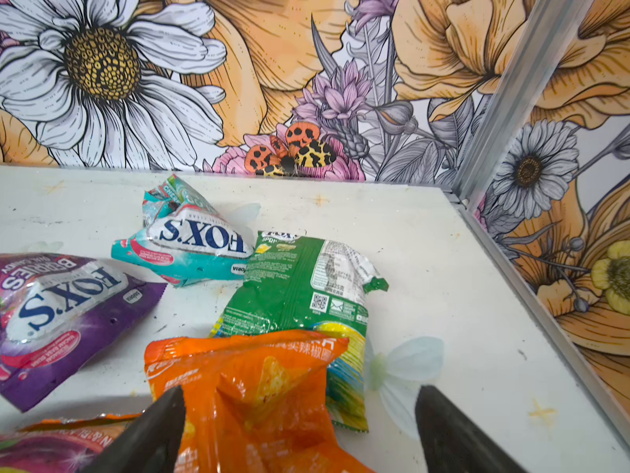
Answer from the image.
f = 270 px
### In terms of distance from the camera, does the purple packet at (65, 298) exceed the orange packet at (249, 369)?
yep

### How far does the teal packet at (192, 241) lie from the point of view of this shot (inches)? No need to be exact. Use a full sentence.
The estimated depth of the teal packet at (192, 241) from the camera is 9 in.

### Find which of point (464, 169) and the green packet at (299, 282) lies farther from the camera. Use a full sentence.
Between point (464, 169) and the green packet at (299, 282), the more distant from the lens is point (464, 169).

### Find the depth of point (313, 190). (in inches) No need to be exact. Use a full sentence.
Point (313, 190) has a depth from the camera of 16 in.

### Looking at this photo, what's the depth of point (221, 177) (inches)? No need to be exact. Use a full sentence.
From the lens, point (221, 177) is about 16 in away.

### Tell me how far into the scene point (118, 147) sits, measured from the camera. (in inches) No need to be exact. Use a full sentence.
Along the camera's viewing axis, point (118, 147) is 17 in out.

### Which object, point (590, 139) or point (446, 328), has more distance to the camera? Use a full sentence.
Between point (590, 139) and point (446, 328), the one lying at greater depth is point (590, 139).

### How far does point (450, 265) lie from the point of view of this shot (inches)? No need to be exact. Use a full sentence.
The estimated depth of point (450, 265) from the camera is 12 in.

